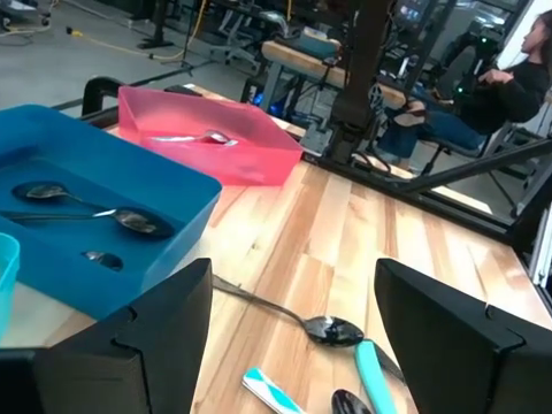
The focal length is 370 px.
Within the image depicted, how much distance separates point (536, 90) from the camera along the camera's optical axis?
208.9 cm

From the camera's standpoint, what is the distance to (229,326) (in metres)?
0.337

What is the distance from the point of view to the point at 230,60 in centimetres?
469.4

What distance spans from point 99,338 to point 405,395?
349 mm

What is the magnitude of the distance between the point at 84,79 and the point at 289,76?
5.843 feet

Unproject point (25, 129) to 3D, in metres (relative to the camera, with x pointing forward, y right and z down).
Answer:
(0.423, -0.294, -0.091)

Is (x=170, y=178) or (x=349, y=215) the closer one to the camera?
(x=170, y=178)

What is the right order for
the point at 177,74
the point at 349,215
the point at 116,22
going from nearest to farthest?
1. the point at 349,215
2. the point at 177,74
3. the point at 116,22

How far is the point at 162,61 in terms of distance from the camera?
13.120ft

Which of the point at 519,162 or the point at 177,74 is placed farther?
the point at 177,74

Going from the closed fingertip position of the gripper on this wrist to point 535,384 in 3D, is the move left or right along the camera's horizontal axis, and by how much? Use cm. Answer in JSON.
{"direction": "right", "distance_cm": 3.1}

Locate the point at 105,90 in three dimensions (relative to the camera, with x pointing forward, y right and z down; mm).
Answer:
(632, -296, -202)

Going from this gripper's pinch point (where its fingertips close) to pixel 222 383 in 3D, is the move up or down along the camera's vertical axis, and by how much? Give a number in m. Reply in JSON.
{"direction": "down", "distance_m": 0.118}

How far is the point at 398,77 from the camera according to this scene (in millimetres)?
2330

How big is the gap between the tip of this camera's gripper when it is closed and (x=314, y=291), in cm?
31.9

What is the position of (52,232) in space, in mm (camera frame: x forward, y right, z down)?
(356, -221, 26)

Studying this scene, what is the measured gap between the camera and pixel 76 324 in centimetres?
28.7

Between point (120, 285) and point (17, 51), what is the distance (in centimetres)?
364.6

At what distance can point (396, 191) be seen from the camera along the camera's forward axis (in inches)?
28.44

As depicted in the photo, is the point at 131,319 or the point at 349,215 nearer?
the point at 131,319

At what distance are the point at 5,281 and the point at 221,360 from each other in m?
0.169

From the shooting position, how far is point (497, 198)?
11.952 ft

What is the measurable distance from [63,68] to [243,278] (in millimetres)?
3340

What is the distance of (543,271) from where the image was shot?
62.5 centimetres

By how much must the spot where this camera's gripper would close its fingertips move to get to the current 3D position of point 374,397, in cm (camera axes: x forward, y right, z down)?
(20.6, 7.7, 14.1)

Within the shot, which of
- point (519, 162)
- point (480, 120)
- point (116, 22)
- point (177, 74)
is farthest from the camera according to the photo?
point (116, 22)

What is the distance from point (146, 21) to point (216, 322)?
18.588ft
